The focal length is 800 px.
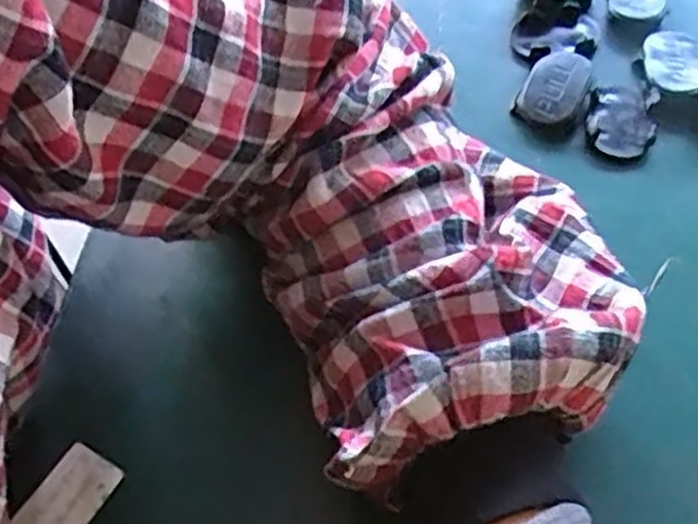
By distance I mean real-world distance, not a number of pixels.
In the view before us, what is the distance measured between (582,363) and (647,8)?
0.244 meters

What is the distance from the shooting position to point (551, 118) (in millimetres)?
370

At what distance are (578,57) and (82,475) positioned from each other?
28.6cm

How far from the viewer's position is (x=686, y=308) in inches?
12.86

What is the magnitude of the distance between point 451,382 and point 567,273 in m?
0.071

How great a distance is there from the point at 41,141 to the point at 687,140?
0.923 ft

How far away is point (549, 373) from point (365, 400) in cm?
6.1

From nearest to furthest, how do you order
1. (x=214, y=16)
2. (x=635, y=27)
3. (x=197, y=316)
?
(x=214, y=16) < (x=197, y=316) < (x=635, y=27)

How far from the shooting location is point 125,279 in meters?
0.347

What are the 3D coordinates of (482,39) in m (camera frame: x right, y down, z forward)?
(0.070, -0.117, 0.418)

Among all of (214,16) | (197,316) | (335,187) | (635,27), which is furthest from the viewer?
(635,27)

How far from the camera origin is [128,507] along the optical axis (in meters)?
0.299

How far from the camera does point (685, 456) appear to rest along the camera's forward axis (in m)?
0.290

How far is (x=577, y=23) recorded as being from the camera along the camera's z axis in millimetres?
401

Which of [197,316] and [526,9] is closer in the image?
[197,316]

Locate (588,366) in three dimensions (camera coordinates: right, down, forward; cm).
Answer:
(6.9, 3.0, 22.9)

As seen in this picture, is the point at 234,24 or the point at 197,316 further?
the point at 197,316

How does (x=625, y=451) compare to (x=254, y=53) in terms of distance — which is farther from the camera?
(x=625, y=451)

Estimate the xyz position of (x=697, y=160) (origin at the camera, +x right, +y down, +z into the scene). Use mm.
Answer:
(160, -46, 362)

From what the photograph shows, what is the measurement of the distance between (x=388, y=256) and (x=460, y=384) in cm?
5.7

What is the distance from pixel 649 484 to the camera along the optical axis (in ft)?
0.928

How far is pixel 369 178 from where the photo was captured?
10.80 inches

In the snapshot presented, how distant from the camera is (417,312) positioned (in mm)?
253
